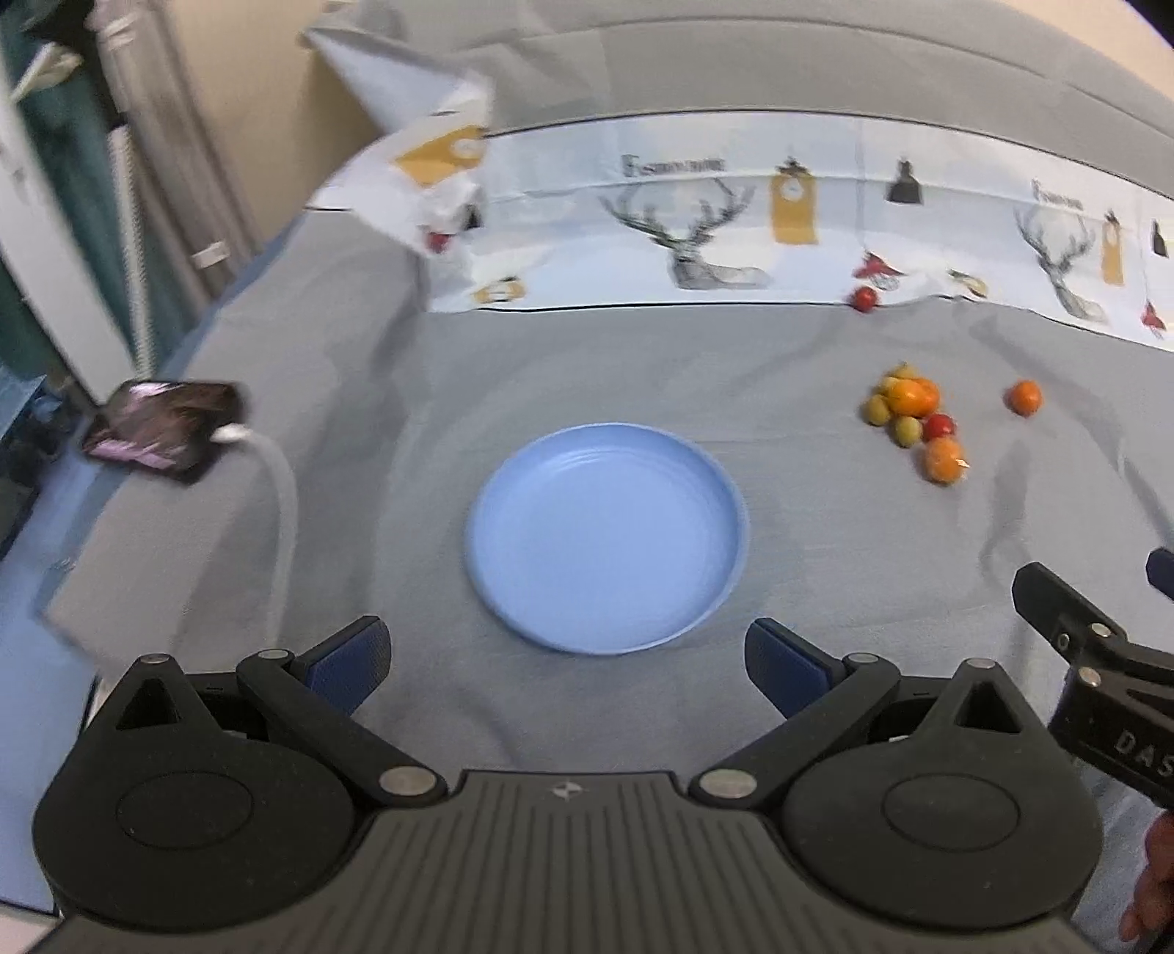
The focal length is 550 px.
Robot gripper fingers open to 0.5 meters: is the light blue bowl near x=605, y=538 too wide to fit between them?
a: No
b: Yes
a
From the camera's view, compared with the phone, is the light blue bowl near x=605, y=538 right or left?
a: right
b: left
a
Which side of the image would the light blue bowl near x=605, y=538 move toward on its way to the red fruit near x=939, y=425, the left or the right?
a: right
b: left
a
